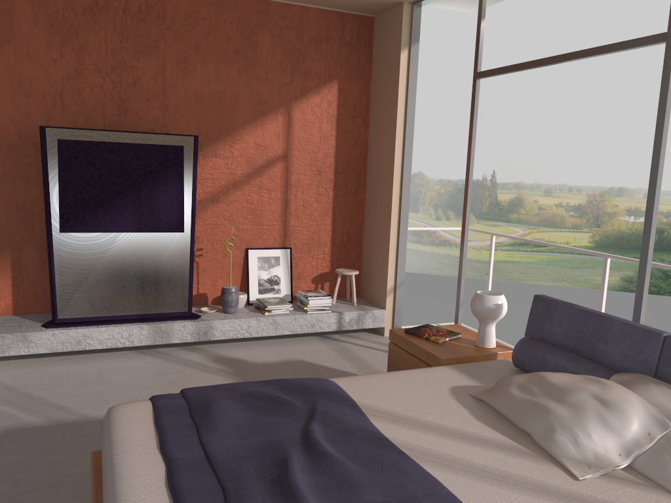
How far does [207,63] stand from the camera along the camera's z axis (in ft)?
17.3

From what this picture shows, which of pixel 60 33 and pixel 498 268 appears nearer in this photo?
pixel 60 33

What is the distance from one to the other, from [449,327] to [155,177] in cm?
268

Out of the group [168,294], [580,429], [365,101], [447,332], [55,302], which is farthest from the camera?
[365,101]

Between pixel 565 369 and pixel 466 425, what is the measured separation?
0.70 meters

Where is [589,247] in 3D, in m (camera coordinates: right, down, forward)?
(9.12, -0.15, 20.87)

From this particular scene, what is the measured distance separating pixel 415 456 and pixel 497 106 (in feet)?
67.8

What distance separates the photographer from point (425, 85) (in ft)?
71.4

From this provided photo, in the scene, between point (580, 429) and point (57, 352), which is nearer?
point (580, 429)

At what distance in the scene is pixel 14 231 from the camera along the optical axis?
15.9 feet

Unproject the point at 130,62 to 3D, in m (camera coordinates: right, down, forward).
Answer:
(-1.77, -1.63, 5.01)

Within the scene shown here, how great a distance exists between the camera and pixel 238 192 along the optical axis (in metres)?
5.55

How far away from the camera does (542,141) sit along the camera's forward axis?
20.9 meters

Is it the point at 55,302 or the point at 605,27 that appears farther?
the point at 605,27

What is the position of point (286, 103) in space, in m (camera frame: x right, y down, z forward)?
(-0.48, -1.43, 5.60)

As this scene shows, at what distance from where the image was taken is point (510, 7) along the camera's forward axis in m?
20.6

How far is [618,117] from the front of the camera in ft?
65.9

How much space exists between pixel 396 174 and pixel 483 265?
1726 centimetres

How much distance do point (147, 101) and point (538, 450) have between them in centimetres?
429

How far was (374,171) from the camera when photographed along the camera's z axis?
5.89 metres

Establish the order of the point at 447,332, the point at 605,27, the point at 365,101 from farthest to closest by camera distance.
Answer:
1. the point at 605,27
2. the point at 365,101
3. the point at 447,332

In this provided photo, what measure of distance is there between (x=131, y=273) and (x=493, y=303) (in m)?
2.96

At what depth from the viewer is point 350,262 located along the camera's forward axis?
613cm
